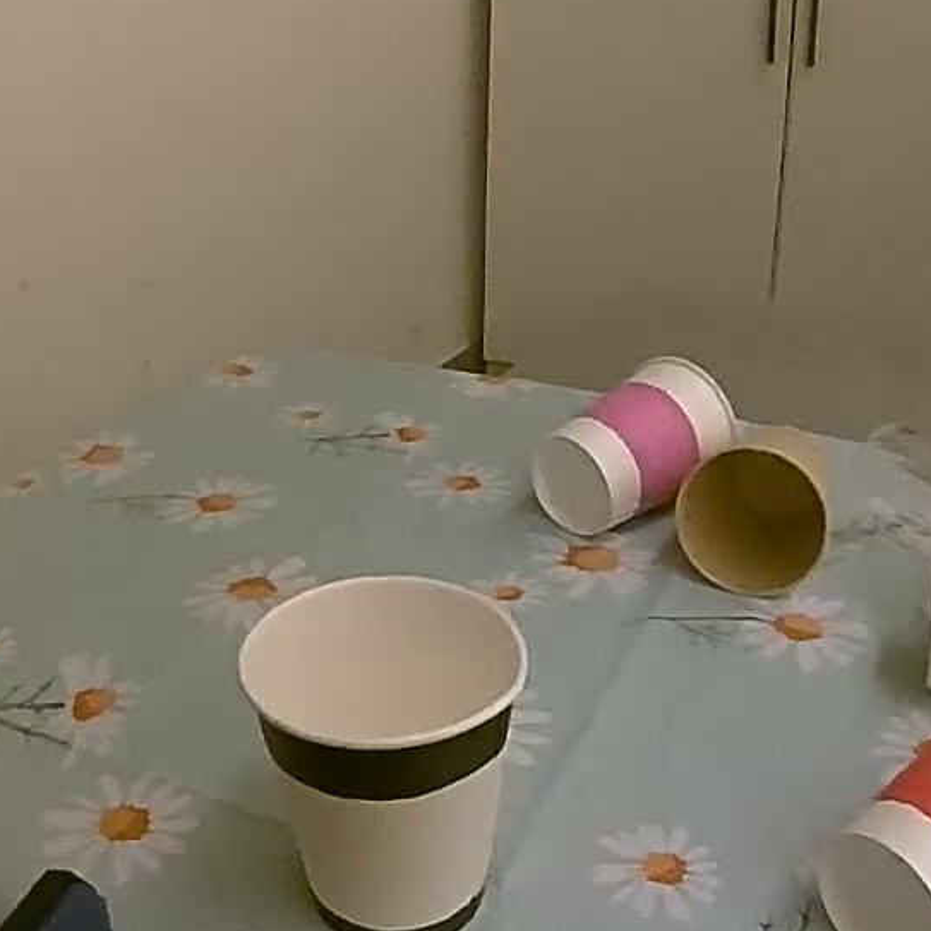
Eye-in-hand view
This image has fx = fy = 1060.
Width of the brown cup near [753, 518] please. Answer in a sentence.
In reality, the brown cup near [753, 518] is 70 millimeters wide.
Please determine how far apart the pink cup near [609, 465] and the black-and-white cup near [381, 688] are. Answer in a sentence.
In the real scene, the pink cup near [609, 465] and the black-and-white cup near [381, 688] are separated by 253 millimeters, point to point.
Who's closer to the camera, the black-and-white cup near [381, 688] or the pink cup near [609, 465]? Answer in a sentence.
For the black-and-white cup near [381, 688] versus the pink cup near [609, 465], closer to the camera is the black-and-white cup.
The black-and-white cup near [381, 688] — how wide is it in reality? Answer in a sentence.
To fit around the black-and-white cup near [381, 688], the fingers should spread 61 millimeters.
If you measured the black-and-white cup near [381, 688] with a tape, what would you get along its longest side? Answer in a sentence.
In the real world, the longest dimension of the black-and-white cup near [381, 688] is about 105 millimeters.
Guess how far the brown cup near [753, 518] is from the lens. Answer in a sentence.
The range from the camera to the brown cup near [753, 518] is 475 millimeters.
